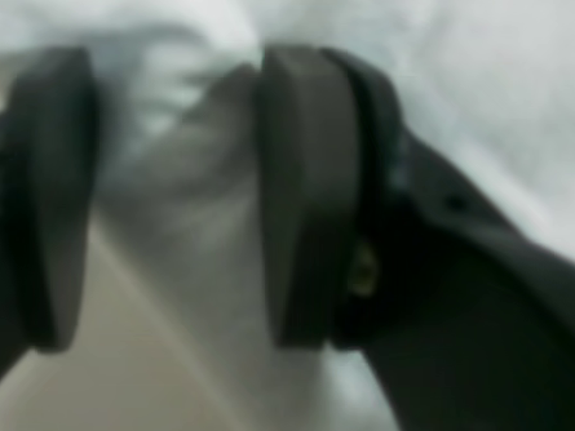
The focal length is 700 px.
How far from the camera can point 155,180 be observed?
112 millimetres

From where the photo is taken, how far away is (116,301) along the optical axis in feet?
0.396

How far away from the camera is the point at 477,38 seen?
4.78 inches

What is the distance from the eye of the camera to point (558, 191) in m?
0.130

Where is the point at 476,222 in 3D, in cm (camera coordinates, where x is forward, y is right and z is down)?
(8.2, 2.1, 0.0)

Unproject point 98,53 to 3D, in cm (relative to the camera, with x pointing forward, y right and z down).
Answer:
(10.7, -3.0, -2.6)

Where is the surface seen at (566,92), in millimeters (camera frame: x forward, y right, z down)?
(126, 47, -22)

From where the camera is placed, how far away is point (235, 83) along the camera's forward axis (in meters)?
0.111

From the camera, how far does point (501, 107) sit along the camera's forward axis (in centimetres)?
12.4

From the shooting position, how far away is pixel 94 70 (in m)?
0.107

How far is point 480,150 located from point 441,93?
0.012m

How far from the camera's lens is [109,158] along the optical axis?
11.1 centimetres

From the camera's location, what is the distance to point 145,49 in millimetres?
107
